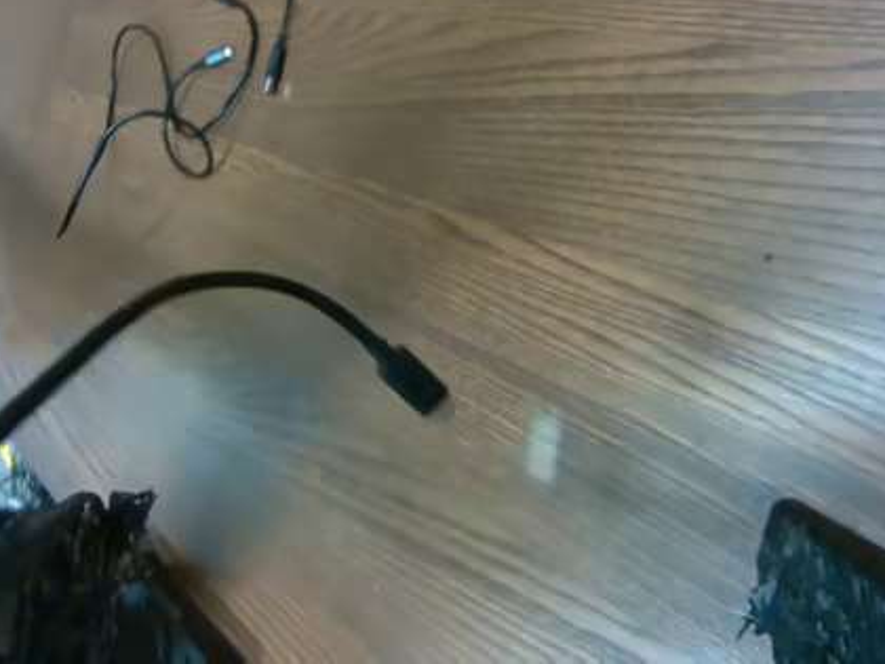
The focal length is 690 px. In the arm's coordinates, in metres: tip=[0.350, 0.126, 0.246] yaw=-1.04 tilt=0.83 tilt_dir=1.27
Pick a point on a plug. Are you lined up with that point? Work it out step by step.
Plug: pixel (411, 388)
Spot straight below the gripper: (797, 432)
Gap right in the image ≈ -0.224 m
Gap up in the image ≈ 0.018 m
Image right, in the arm's axes = (cos(yaw), sin(yaw)) = (cos(-1.04), sin(-1.04)) = (0.506, -0.862)
Image up, in the arm's axes = (-sin(yaw), cos(yaw)) = (0.862, 0.506)
Move = gap right × image right + gap up × image up = -0.224 × (0.506, -0.862) + 0.018 × (0.862, 0.506) = (-0.098, 0.202) m
Goal = tip + move = (0.350, 0.126) + (-0.098, 0.202) = (0.252, 0.328) m
Distance to move = √((-0.098)² + 0.202²) = 0.225 m
Lined up (within 0.02 m)? 0.225 ≥ 0.02, so no
